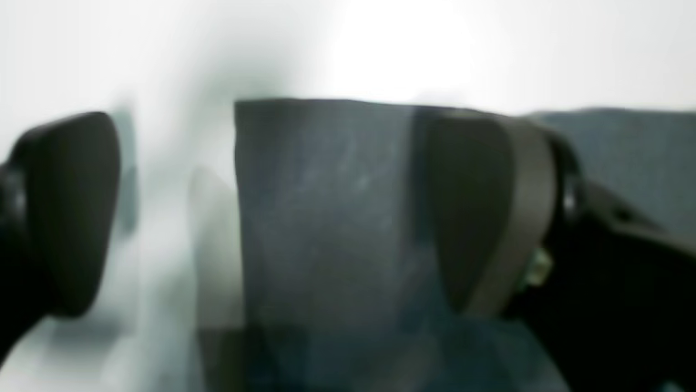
The camera sees the shirt at [331, 204] at a depth of fourteen centimetres.
The camera sees the point at [427, 61] at a depth of fourteen centimetres.
The camera sees the point at [380, 31] at a depth of fourteen centimetres.
The camera sees the point at [149, 221] at a depth of fifteen centimetres.
The camera sees the point at [677, 81] at a depth of fifteen centimetres.
The camera sees the point at [279, 238] at a depth of fifteen centimetres.
